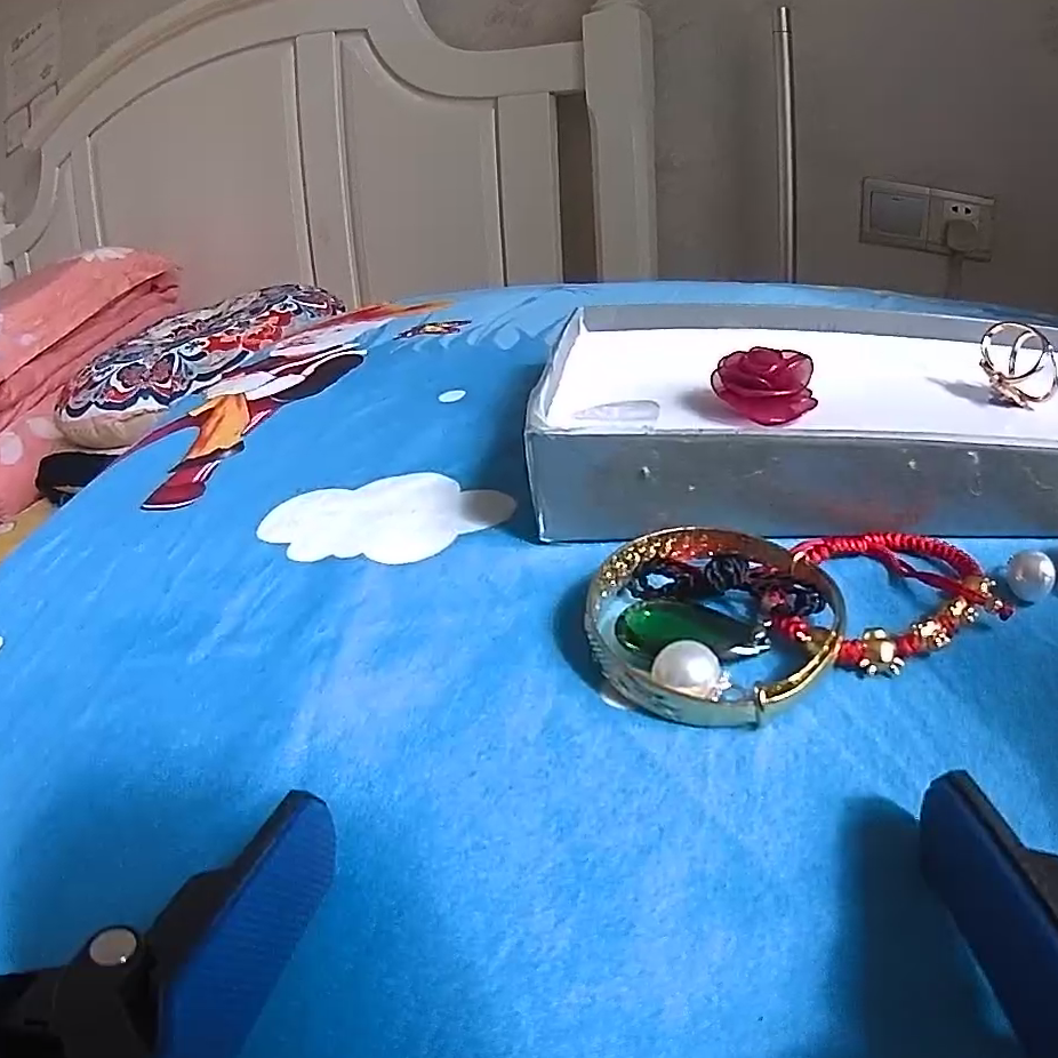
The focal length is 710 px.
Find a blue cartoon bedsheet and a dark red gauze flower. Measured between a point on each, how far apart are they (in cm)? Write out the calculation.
Blue cartoon bedsheet: pixel (630, 1020), depth: about 8.9 cm
Dark red gauze flower: pixel (756, 382), depth: about 25.6 cm
Difference across the image: about 15.2 cm
Depth difference = 25.6 - 8.9 = 16.7 cm
Distance = sqrt(difference across the image^2 + depth difference^2) = sqrt(15.2^2 + 16.7^2) = 22.6 cm
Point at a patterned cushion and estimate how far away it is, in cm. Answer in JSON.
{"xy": [142, 376], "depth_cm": 56.6}
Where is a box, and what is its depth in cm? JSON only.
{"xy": [630, 443], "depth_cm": 17.7}
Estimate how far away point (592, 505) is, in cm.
18.9
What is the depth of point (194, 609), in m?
0.178
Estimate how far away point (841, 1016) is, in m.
0.087
